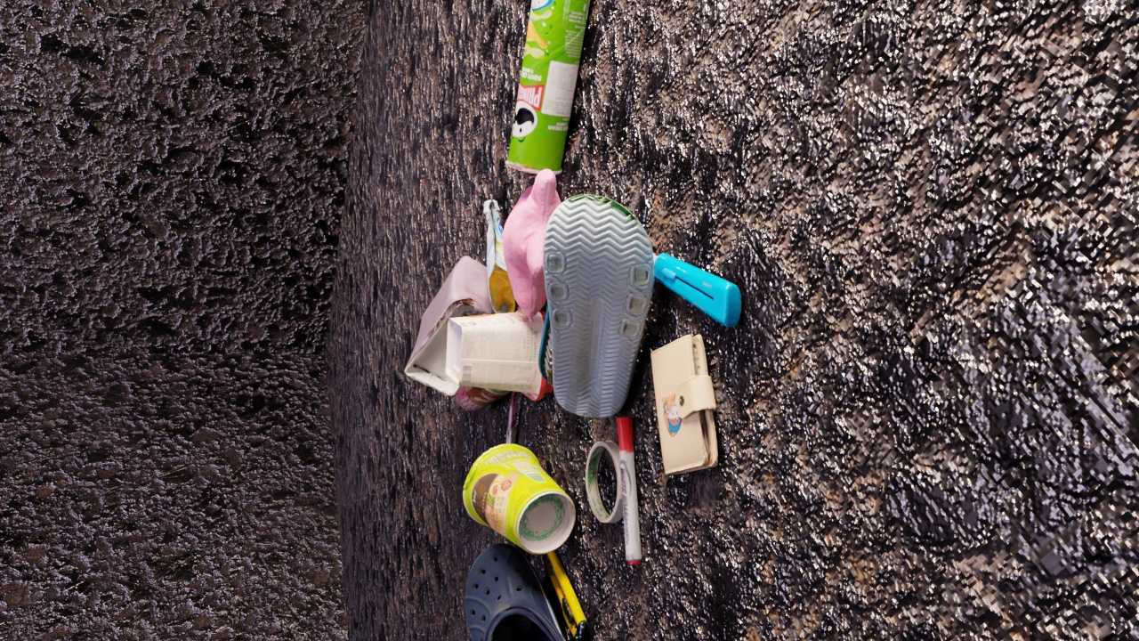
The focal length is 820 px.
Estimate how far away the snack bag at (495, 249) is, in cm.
116.4
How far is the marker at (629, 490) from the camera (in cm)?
82.0
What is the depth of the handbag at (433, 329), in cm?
120.7
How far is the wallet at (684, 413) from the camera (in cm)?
71.9
